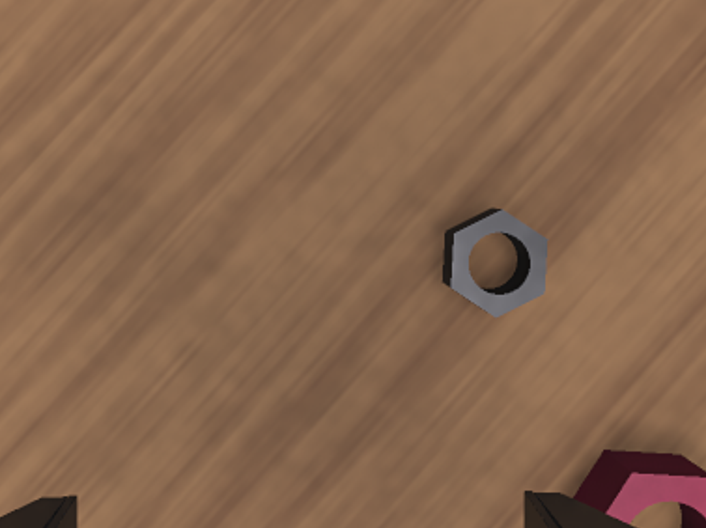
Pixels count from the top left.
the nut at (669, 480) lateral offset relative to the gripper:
Right by 9.7 centimetres.
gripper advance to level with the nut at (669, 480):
8.3 centimetres.
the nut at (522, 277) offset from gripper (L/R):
Right by 6.2 centimetres.
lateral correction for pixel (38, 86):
Left.
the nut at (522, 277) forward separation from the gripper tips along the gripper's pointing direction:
9.6 centimetres.
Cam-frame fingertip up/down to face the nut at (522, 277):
Up.
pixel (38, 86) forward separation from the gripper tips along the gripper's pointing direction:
10.5 centimetres.
